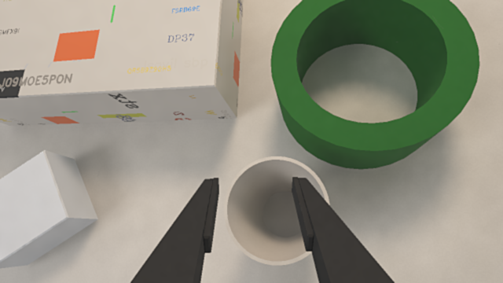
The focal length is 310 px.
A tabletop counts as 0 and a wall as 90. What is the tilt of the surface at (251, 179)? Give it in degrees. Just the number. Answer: 80
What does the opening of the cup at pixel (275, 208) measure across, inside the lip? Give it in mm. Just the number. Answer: 47
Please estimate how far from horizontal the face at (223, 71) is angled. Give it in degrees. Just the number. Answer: 90
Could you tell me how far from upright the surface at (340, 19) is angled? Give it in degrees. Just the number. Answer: 0
